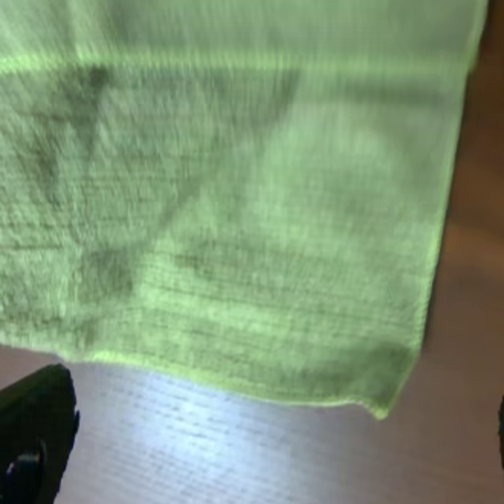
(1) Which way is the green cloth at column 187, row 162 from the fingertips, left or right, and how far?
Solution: Left by 1.7 in.
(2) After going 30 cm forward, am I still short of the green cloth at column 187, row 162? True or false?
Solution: False.
